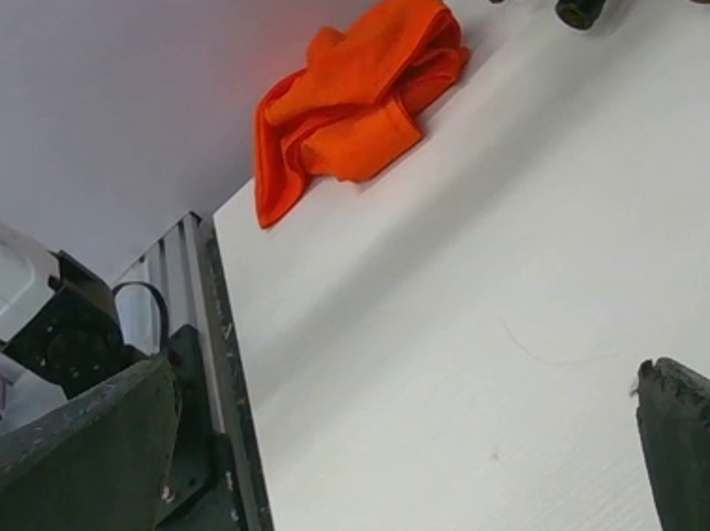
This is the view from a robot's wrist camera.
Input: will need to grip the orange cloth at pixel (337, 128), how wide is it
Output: 8.4 inches
